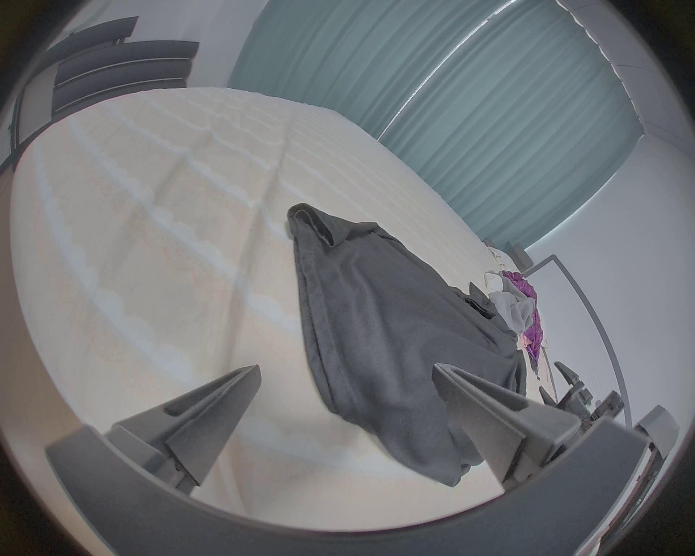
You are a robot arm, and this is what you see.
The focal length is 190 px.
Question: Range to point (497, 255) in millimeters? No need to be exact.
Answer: 1173 millimeters

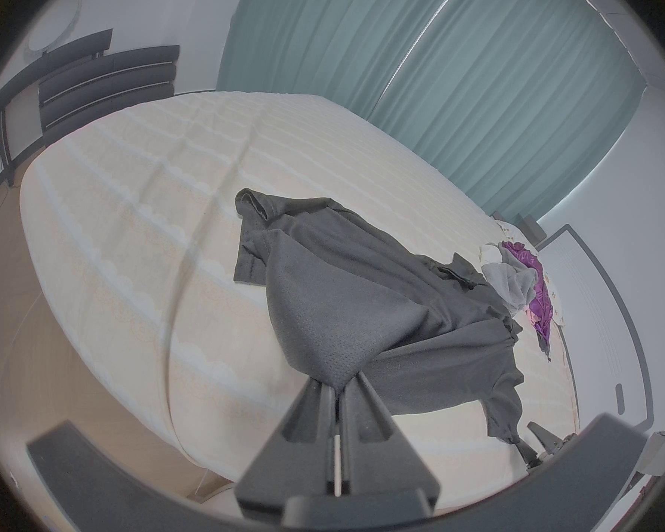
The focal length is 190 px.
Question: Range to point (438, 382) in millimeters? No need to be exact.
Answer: 196 millimeters

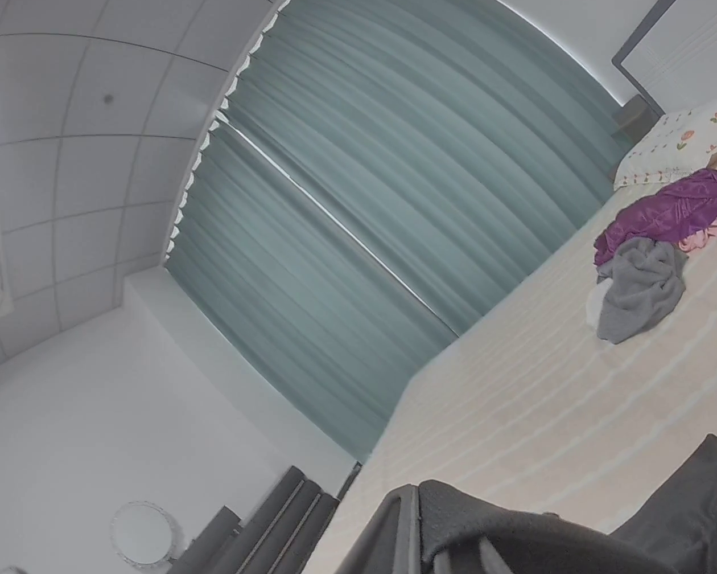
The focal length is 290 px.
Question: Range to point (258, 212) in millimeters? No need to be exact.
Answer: 2262 millimeters

